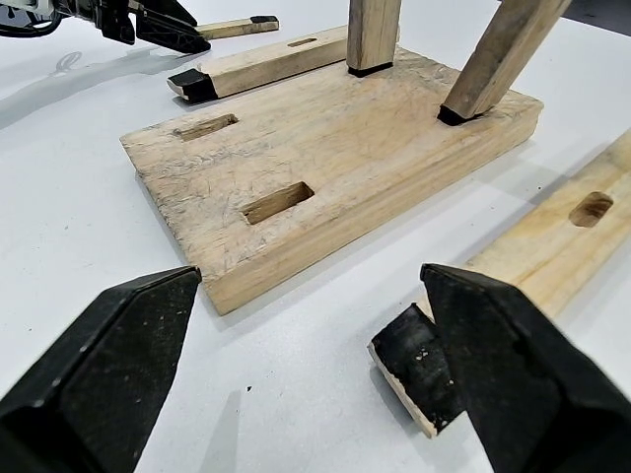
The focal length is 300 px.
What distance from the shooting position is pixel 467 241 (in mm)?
160

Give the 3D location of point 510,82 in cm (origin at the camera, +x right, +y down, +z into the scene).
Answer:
(11.3, -9.9, 17.1)

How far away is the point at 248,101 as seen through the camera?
0.712 feet

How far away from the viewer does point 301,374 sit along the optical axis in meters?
0.12

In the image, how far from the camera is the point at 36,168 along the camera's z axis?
0.24 meters

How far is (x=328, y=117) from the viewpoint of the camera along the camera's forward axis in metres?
0.20

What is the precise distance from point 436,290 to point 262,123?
6.41 inches

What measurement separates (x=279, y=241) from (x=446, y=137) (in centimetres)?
12.1

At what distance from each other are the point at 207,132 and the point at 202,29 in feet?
0.82

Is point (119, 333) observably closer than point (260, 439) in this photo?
Yes

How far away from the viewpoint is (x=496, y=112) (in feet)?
0.62

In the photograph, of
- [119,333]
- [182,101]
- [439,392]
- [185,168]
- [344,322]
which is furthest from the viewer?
[182,101]

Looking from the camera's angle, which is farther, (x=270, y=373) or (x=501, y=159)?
(x=501, y=159)

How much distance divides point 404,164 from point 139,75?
1.060 feet

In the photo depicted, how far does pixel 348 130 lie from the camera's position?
0.615ft

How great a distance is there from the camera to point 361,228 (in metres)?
0.16

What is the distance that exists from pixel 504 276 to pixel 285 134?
0.470 feet

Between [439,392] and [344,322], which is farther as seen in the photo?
[344,322]

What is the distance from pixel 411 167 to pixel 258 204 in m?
0.09

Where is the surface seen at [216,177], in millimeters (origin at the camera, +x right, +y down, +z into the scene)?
(-53, -43, 167)

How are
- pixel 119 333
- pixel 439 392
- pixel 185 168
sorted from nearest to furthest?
1. pixel 119 333
2. pixel 439 392
3. pixel 185 168

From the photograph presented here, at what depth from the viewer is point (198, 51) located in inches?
13.87

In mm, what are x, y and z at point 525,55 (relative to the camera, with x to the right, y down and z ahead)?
(112, -105, 156)
